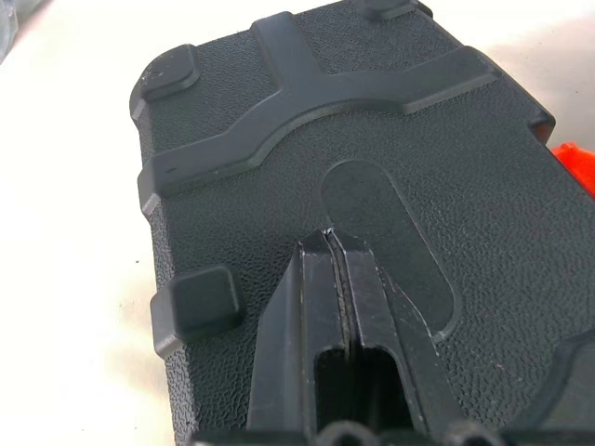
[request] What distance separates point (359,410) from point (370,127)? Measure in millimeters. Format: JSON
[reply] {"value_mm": 87}
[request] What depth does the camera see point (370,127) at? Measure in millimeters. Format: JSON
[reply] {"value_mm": 120}
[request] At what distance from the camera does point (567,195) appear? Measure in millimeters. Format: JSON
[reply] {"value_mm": 101}
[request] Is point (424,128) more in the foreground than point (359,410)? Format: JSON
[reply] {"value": false}
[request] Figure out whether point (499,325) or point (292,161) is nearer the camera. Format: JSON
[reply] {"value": "point (499,325)"}
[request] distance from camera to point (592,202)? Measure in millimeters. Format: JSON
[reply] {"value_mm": 100}
